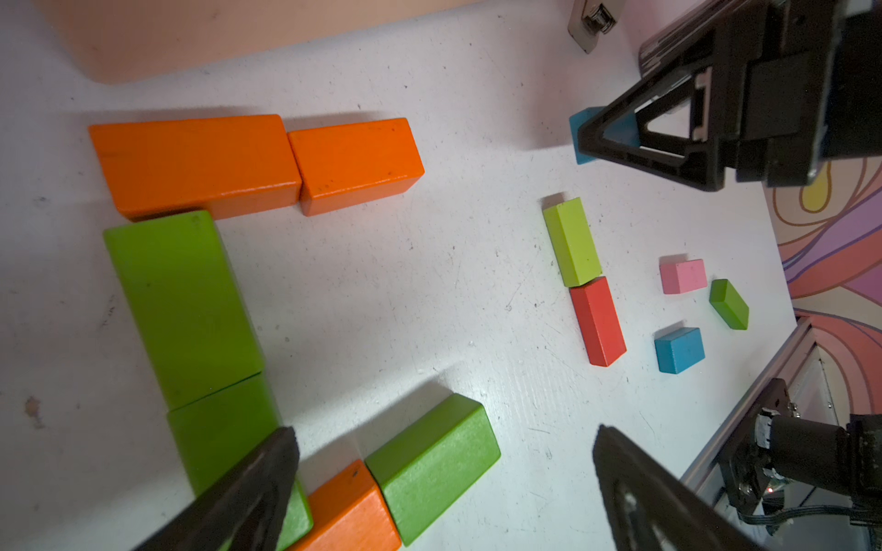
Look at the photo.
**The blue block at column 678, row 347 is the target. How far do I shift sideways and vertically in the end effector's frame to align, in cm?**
To line the gripper up with the blue block at column 678, row 347 in its own frame, it should move 21.7cm right and 9.8cm down.

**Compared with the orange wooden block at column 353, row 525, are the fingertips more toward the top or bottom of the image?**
The fingertips are closer to the top edge than the orange wooden block at column 353, row 525.

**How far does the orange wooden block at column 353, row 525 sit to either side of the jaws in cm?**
3.5cm left, roughly.

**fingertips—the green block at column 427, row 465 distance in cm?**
About 5.6cm from the green block at column 427, row 465.

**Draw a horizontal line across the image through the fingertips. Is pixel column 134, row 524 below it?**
Yes.

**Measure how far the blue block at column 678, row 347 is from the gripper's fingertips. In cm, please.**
Estimated at 28.7cm.

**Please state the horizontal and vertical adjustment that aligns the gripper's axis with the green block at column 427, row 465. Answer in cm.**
It's 0.7cm left and 4.9cm down in the gripper's frame.

